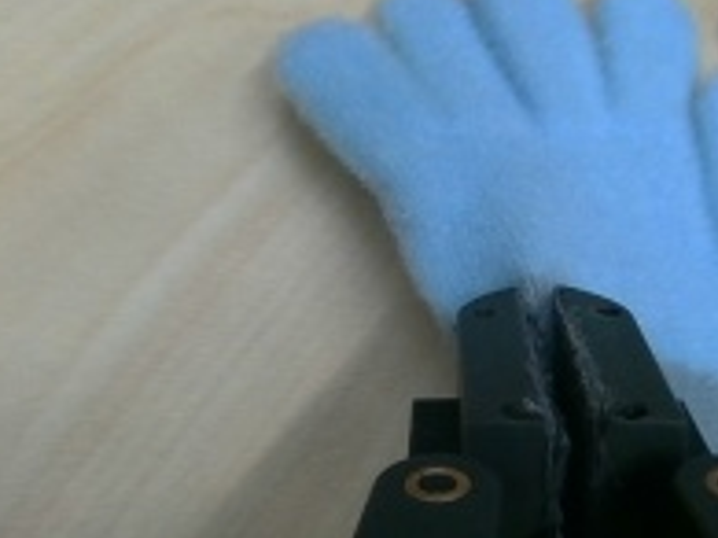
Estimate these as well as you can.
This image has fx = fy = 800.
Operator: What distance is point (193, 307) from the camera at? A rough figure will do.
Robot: 127 mm
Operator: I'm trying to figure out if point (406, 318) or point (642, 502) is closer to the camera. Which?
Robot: point (642, 502)
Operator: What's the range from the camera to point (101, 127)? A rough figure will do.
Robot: 139 mm
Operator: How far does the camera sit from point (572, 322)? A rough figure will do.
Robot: 91 mm
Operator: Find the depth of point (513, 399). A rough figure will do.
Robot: 77 mm
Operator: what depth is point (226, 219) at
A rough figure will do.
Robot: 133 mm
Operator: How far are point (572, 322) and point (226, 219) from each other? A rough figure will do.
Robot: 64 mm
